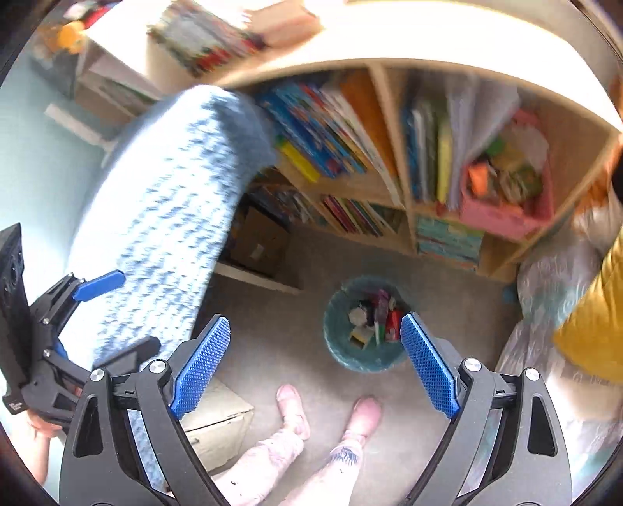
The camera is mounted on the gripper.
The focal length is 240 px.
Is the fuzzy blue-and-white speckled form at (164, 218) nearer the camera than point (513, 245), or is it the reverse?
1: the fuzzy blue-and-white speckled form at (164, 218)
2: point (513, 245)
1
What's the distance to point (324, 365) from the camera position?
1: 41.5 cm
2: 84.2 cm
2
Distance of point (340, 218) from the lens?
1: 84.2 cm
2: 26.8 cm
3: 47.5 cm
1
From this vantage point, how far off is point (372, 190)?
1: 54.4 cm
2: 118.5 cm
1
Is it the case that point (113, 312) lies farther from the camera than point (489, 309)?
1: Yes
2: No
2
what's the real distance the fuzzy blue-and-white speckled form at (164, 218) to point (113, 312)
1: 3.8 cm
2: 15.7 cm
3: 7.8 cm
2
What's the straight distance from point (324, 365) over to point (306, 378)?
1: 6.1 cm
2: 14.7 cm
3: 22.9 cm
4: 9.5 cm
4
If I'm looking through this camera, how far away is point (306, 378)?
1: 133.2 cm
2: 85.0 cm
2
